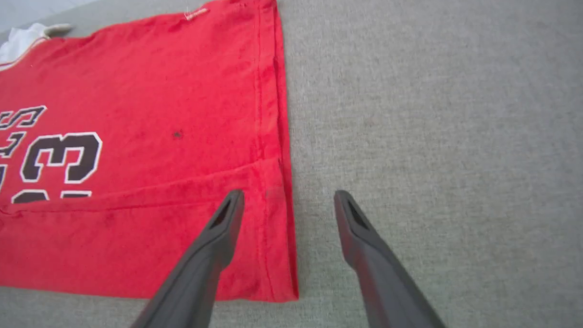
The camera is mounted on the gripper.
Between the surface at (339, 12) and the surface at (330, 64), the greater distance from the camera belongs to the surface at (339, 12).
The estimated depth of the surface at (115, 170) from the camera is seven inches.
Looking through the camera, the surface at (534, 203) is about five inches away.
